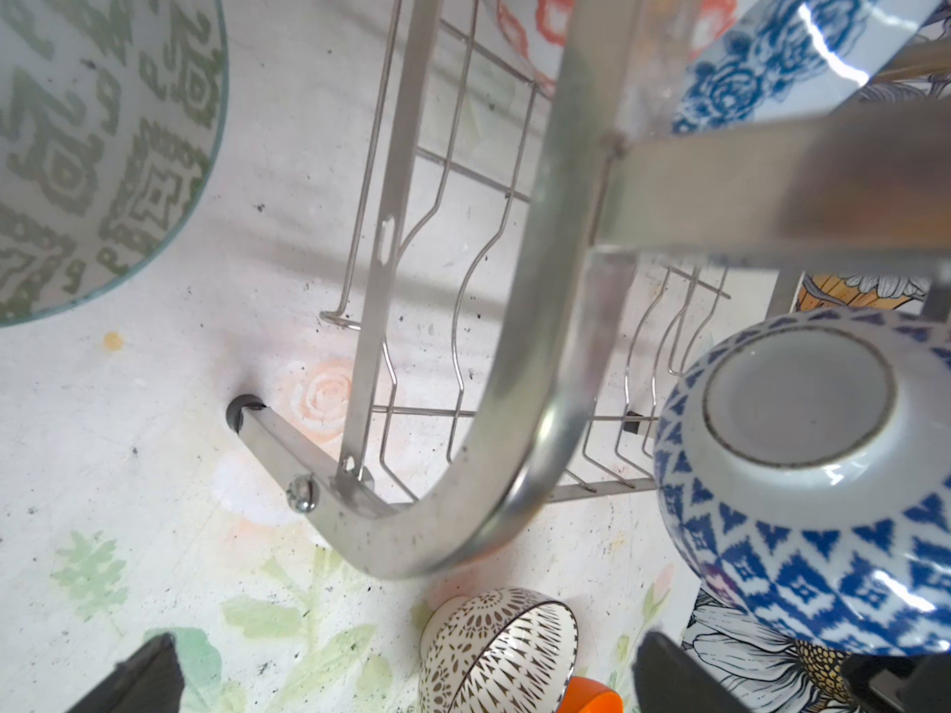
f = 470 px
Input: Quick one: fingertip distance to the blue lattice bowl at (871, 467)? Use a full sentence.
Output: The distance from the fingertips to the blue lattice bowl at (871, 467) is 0.137 m.
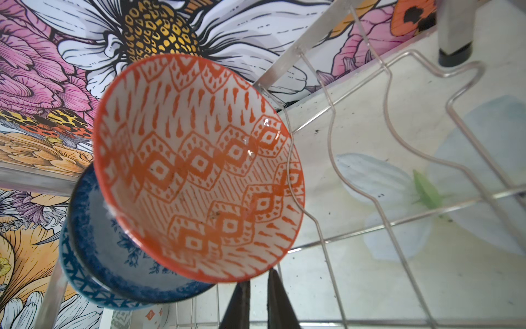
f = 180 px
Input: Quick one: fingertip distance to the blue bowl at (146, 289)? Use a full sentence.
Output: The distance from the fingertips to the blue bowl at (146, 289) is 0.078 m.
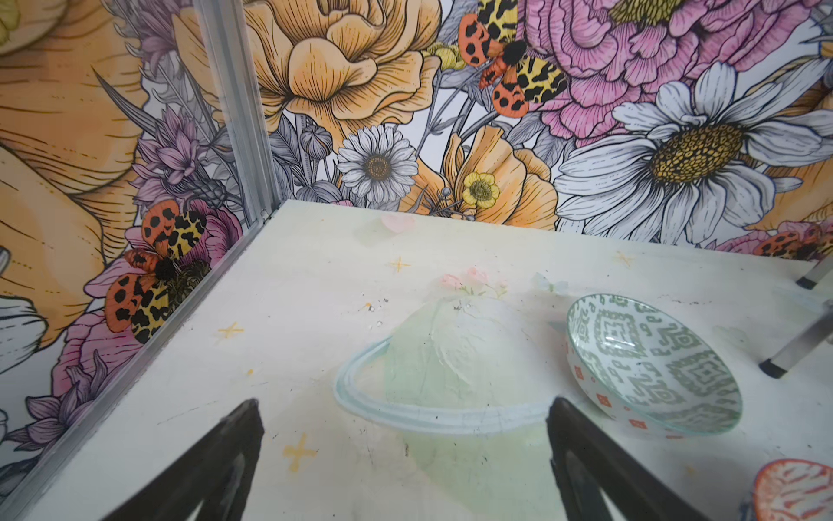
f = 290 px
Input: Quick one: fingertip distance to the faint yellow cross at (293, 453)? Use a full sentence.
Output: The distance from the fingertips to the faint yellow cross at (293, 453) is 0.169 m.
